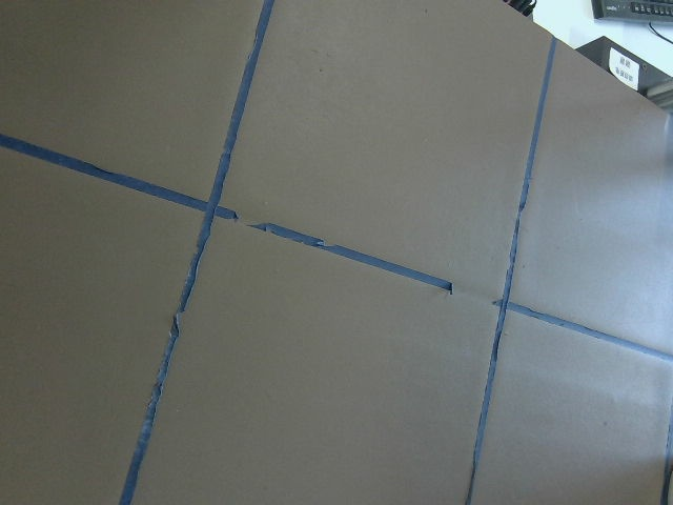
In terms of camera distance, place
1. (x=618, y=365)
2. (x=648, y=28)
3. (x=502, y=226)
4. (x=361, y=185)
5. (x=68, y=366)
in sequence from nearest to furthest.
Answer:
(x=68, y=366) → (x=361, y=185) → (x=502, y=226) → (x=618, y=365) → (x=648, y=28)

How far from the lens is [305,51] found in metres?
0.532

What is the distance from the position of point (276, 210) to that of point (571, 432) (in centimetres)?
52.2

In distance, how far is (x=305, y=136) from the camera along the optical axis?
20.75 inches

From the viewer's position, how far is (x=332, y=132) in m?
0.542

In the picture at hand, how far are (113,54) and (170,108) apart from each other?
6.7 cm

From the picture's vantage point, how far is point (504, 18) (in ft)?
2.182

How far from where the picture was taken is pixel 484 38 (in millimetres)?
648

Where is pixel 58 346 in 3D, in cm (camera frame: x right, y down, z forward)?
(-23.7, 7.8, 41.5)

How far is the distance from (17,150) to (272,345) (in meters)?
0.286

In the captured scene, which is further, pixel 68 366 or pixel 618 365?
pixel 618 365

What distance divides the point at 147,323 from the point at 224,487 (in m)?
0.176

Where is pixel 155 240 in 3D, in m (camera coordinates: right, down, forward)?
(-0.169, -0.014, 0.454)

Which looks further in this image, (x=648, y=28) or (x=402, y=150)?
(x=648, y=28)

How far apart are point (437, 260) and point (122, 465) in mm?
397

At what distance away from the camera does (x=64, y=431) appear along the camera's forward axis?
0.414 meters

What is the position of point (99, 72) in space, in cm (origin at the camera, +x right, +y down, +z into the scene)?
(-21.4, -16.5, 44.0)

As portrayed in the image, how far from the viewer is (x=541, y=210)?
68.0cm

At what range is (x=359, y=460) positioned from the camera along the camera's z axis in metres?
0.537

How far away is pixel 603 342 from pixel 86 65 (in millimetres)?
744

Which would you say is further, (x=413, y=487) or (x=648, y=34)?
(x=648, y=34)

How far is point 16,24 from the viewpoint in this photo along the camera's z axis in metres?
0.413

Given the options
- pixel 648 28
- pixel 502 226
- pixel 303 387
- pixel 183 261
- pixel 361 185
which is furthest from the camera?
pixel 648 28
